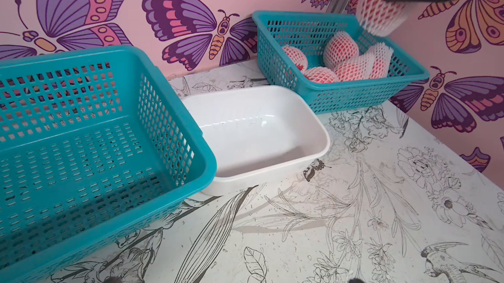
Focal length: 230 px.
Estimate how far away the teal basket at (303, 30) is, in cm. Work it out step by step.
Actual span ≈ 37.6 cm
Edge pixels: (258, 61), (423, 66)
Span in pixels = √((423 - 258)² + (66 - 61)²) = 165 px
Depth = focal length · actual span / span in pixels = 230 · 37.6 / 165 = 52.4 cm
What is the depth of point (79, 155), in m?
0.342
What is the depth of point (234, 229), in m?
0.326
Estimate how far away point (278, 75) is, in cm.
48.1
